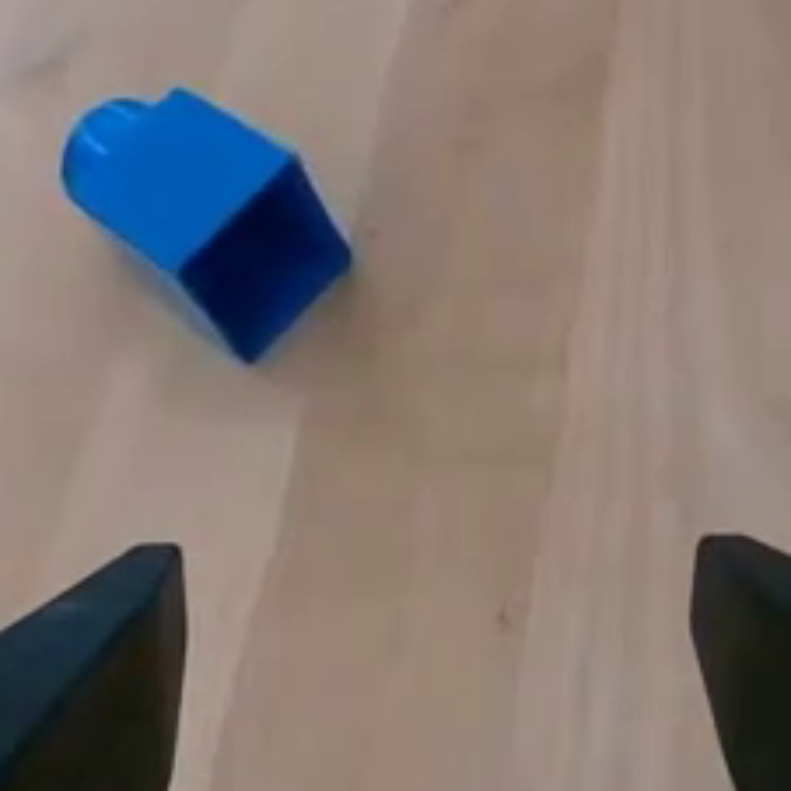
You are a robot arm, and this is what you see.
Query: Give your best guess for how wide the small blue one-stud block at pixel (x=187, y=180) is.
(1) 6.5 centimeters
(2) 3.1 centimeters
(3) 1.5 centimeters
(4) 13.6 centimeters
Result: (2) 3.1 centimeters
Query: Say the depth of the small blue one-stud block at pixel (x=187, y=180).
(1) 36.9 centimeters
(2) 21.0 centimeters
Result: (2) 21.0 centimeters
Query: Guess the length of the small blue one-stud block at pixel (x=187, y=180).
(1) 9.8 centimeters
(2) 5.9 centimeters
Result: (2) 5.9 centimeters
